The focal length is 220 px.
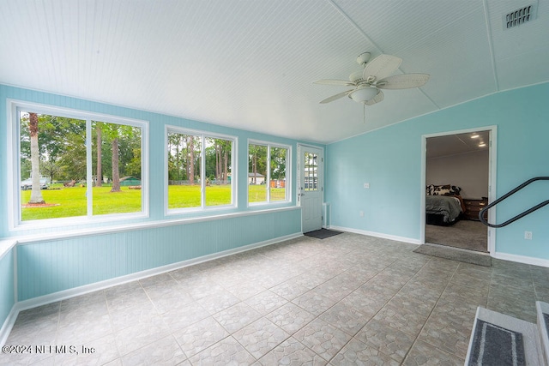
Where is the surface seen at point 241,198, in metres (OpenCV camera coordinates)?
(-0.64, 0.30, 4.30)

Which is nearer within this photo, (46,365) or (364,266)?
(46,365)

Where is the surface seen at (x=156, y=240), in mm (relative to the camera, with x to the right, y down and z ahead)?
(-1656, 807, 3100)

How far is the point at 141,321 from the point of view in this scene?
2064mm

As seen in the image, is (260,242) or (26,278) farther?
(260,242)

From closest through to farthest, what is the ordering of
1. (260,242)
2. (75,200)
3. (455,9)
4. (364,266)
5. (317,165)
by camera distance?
(455,9)
(75,200)
(364,266)
(260,242)
(317,165)

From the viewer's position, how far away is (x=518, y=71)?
302 centimetres

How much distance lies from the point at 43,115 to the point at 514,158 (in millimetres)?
6666

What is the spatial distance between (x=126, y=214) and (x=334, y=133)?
4296mm

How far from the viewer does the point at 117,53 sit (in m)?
1.94

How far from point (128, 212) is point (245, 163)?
83.0 inches

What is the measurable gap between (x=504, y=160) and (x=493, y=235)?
1.27 meters

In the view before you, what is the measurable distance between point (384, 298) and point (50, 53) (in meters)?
3.96

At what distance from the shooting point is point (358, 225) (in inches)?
214

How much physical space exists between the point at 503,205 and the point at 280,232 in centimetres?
391

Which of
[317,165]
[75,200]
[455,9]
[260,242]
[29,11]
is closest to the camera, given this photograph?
[29,11]

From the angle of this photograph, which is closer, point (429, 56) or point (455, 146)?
point (429, 56)

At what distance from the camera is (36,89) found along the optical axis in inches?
93.7

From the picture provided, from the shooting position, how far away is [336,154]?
589 cm

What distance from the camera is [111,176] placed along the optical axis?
2977 millimetres

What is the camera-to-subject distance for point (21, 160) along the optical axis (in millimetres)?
2402

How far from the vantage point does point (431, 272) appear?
316 centimetres

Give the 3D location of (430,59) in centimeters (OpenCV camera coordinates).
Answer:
(181, -143, 256)
